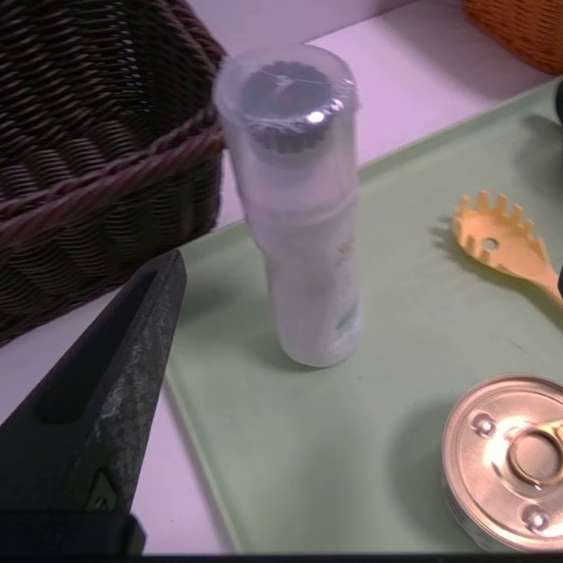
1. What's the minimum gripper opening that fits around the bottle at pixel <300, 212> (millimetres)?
38 millimetres, roughly.
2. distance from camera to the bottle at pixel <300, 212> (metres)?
Around 0.157 metres.
